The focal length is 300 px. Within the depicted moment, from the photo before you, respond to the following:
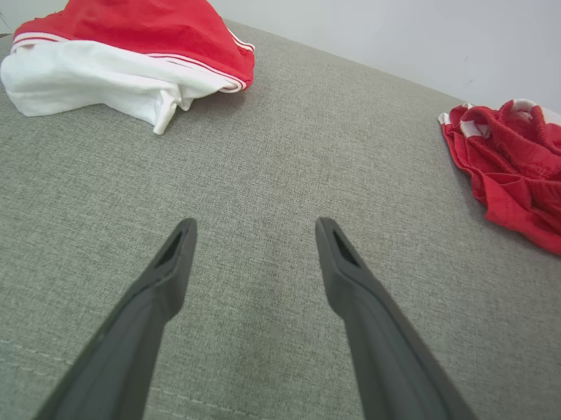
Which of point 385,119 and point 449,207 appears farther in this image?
point 385,119

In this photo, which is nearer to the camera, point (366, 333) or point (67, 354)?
point (366, 333)

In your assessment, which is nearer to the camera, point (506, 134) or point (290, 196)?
point (290, 196)

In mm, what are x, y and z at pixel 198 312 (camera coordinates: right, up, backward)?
(-37, -47, -134)

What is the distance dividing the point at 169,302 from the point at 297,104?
0.676 feet

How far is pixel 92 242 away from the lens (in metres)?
0.137

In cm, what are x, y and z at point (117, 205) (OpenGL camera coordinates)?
(-8.6, 0.2, -14.9)

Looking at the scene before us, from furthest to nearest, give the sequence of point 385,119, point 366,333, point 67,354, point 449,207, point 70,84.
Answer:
point 385,119, point 449,207, point 70,84, point 67,354, point 366,333

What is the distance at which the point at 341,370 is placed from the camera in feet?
0.455

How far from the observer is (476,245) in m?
0.202

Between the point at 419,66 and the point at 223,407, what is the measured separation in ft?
2.123

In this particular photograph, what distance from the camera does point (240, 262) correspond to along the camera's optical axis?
0.152 metres

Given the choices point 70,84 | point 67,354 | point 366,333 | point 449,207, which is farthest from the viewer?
point 449,207

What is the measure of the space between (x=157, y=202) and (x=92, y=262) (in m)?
0.044

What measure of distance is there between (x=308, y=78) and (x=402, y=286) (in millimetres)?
210

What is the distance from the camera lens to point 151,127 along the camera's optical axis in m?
0.184

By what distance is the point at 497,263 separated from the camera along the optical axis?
0.650 ft

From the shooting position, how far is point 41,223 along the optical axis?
0.440ft

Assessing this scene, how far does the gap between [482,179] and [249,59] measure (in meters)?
0.189

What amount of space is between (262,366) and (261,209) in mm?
79

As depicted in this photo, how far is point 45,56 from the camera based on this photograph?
15.0 centimetres

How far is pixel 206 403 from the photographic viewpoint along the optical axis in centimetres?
11.7

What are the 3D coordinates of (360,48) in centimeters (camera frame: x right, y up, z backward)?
(15.0, 30.7, -56.8)
